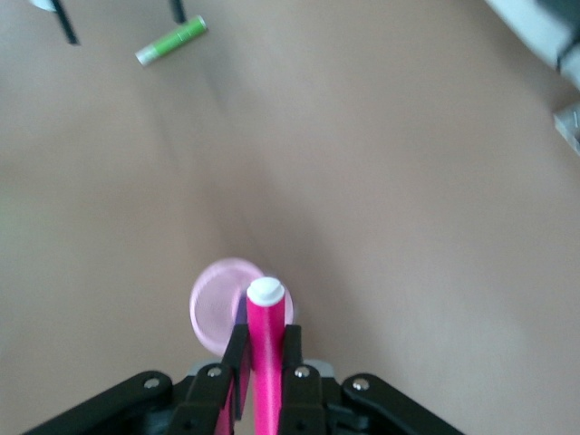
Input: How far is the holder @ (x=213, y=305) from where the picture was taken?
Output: 37.0 cm
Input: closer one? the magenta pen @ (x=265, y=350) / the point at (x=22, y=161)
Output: the magenta pen @ (x=265, y=350)
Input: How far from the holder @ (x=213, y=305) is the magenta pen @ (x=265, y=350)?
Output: 24.1 cm
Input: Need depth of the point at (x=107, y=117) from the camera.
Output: 59.3 cm
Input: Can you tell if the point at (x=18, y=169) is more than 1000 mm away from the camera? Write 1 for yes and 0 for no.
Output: 0
